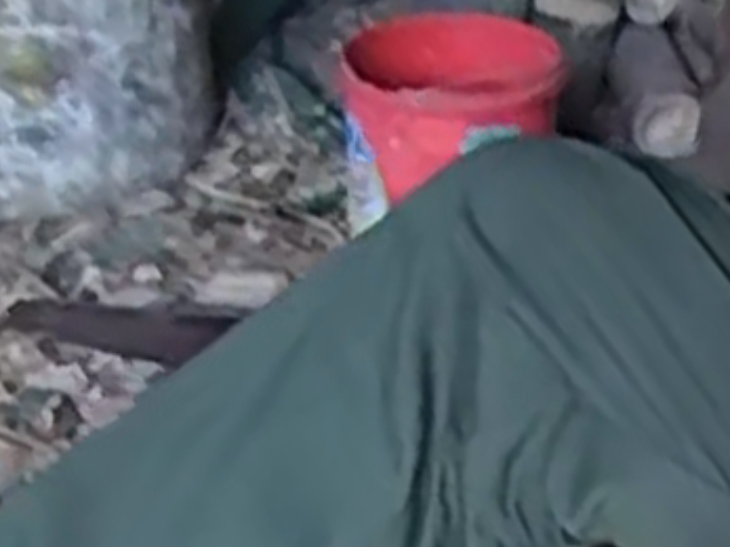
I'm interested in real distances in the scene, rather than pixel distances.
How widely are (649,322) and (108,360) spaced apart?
0.512m

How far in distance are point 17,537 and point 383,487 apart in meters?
0.145

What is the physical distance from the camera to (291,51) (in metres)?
1.490

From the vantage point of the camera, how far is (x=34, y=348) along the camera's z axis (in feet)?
3.363

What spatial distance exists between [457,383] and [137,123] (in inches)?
25.49

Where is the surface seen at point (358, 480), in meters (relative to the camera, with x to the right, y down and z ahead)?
(-0.002, 0.078, 0.631)

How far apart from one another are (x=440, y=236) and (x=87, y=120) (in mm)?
616

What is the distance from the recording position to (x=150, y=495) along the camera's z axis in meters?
0.649

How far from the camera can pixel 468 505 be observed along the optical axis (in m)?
0.622

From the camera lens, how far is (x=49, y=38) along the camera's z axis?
115.5 centimetres

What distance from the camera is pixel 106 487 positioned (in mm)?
661

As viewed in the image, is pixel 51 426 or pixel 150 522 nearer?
pixel 150 522

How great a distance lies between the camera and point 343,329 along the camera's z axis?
2.122 ft

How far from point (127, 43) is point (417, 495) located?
63.4 centimetres

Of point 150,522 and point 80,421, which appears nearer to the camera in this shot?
point 150,522

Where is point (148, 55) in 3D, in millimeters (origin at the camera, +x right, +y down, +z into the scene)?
(-155, -156, 1183)

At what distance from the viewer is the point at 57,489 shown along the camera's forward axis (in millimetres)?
667

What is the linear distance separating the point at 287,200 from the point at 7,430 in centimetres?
30.0

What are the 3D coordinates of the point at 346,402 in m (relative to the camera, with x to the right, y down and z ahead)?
(-0.007, 0.050, 0.642)

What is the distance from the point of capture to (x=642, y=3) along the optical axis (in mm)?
1297
